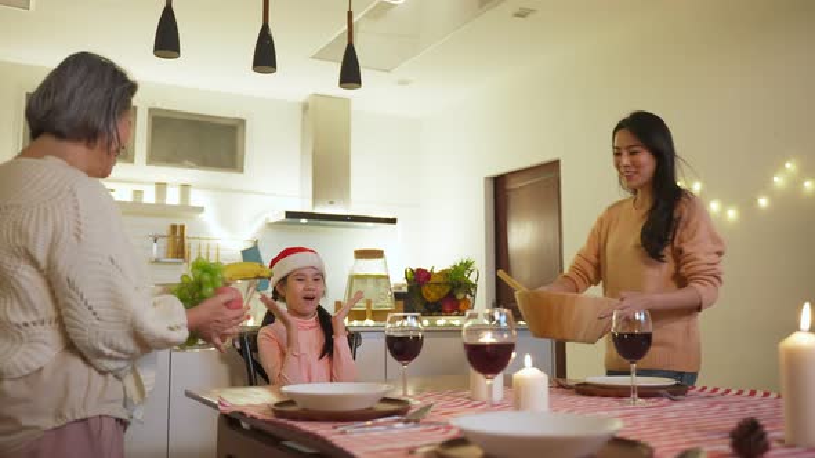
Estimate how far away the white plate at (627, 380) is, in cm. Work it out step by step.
Edges: (583, 381), (677, 381)
True size ≈ 18.7 cm
Apparent size = 677 - 583 = 94 px
Focal length ≈ 740 px
Distance = focal length * true size / apparent size = 740 * 18.7 / 94 = 147.2 cm
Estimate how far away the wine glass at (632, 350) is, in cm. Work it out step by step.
Edges: (631, 309), (631, 404)
True size ≈ 16.8 cm
Apparent size = 404 - 309 = 95 px
Distance = focal length * true size / apparent size = 740 * 16.8 / 95 = 130.9 cm
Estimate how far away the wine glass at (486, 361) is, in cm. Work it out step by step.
Edges: (479, 310), (492, 404)
True size ≈ 15.3 cm
Apparent size = sqrt((492 - 479)^2 + (404 - 310)^2) = 95 px
Distance = focal length * true size / apparent size = 740 * 15.3 / 95 = 119.2 cm
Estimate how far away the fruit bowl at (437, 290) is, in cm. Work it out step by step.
Edges: (404, 277), (478, 277)
True size ≈ 30.1 cm
Apparent size = 478 - 404 = 74 px
Distance = focal length * true size / apparent size = 740 * 30.1 / 74 = 301.0 cm
